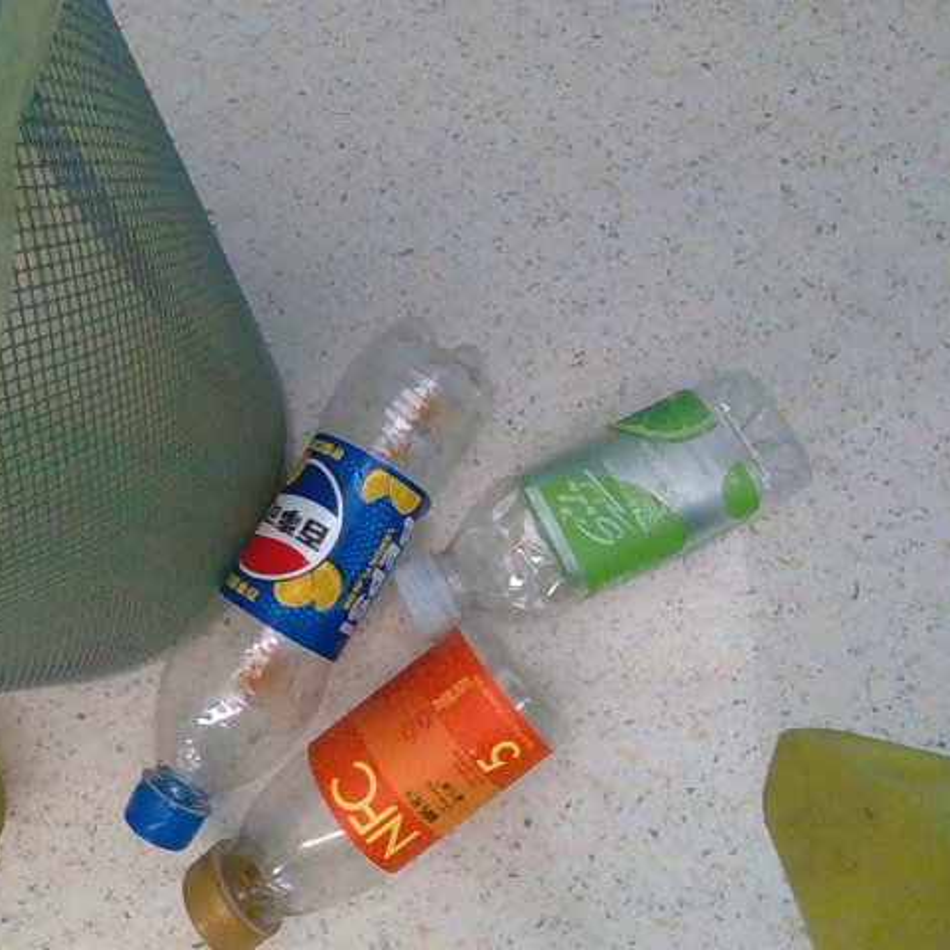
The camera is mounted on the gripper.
Operator: If the Pepsi bottle at (244, 681) is towed to the left on screen, is it being pulled toward the orange-label bottle at (438, 741)?
a. no
b. yes
Robot: a.
Operator: If a detector's box for the orange-label bottle at (438, 741) landed squarely on the Pepsi bottle at (244, 681), is the box displaced to the left or right of where it belongs?
a. left
b. right
Robot: a.
